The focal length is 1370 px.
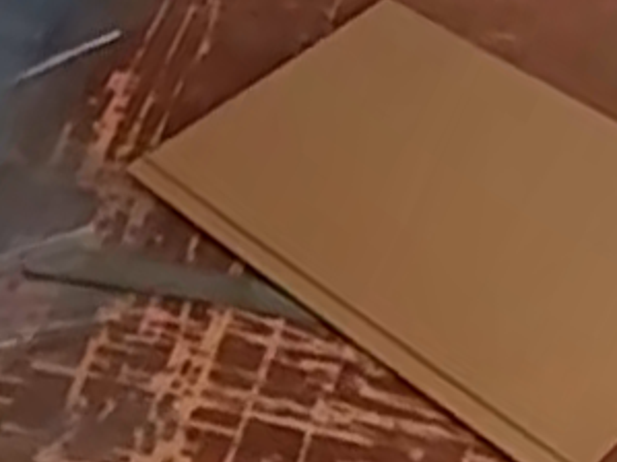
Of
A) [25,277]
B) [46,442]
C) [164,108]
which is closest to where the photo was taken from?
[46,442]

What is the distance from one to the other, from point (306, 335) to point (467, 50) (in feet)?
0.880

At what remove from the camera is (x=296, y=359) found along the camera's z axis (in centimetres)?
78.5

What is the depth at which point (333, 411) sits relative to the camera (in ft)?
2.492

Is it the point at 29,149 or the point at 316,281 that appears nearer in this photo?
the point at 316,281

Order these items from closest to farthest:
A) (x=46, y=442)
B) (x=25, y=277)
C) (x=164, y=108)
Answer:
(x=46, y=442) → (x=25, y=277) → (x=164, y=108)

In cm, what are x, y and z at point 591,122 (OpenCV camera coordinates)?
(18.7, -7.2, 91.4)

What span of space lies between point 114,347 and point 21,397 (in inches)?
2.40

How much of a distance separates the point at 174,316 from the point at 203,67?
0.762ft

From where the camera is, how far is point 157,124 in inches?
36.88

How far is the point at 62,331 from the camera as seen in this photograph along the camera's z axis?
80.6 centimetres

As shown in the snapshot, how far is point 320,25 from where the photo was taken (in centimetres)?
100.9

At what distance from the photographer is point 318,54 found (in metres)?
0.963

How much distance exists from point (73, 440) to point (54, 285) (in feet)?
0.379

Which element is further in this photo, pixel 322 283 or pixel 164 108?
pixel 164 108

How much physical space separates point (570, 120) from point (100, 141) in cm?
31.4

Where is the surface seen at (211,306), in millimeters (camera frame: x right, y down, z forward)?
(-58, 45, 814)

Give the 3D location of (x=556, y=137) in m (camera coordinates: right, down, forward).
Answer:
(0.164, -0.062, 0.914)

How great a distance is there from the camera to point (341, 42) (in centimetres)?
96.9

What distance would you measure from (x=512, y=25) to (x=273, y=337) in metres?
0.343

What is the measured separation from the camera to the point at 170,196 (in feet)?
2.859

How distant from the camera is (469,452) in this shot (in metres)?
0.737
